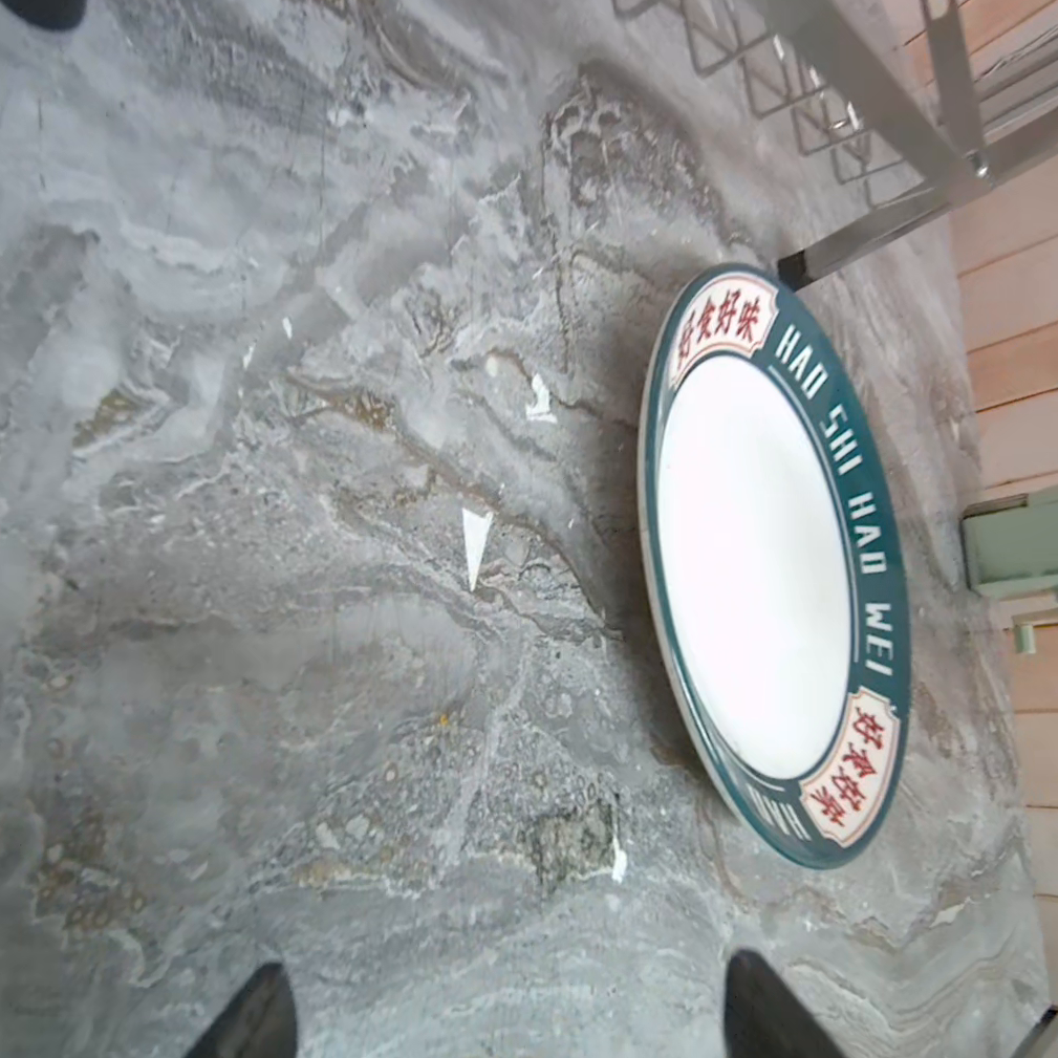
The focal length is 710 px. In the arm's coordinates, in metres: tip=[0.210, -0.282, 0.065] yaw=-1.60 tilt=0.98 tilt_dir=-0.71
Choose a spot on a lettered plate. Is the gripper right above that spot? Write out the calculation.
Lettered plate: pixel (771, 536)
Going straight down, the gripper lands at: (301, 937)
Offset right in the image ≈ 0.203 m
Offset up in the image ≈ 0.117 m
Image right, in the arm's axes = (cos(yaw), sin(yaw)) = (cos(-1.60), sin(-1.60)) = (-0.029, -1.000)
Image up, in the arm's axes = (-sin(yaw), cos(yaw)) = (1.000, -0.029)
Move = offset right × image right + offset up × image up = 0.203 × (-0.029, -1.000) + 0.117 × (1.000, -0.029) = (0.111, -0.206) m
New position = tip + move = (0.210, -0.282) + (0.111, -0.206) = (0.321, -0.488) m
Length of the move = √(0.111² + (-0.206)²) = 0.234 m
Lined up (within 0.02 m)? 0.234 ≥ 0.02, so no
